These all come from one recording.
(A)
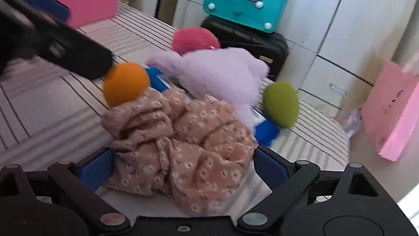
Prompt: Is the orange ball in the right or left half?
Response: Left.

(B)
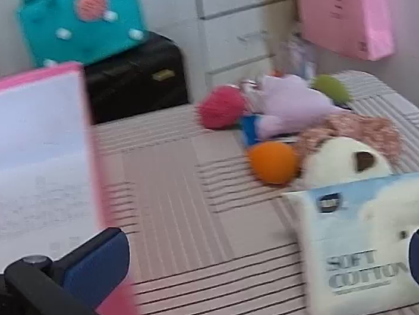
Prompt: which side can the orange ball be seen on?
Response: Right.

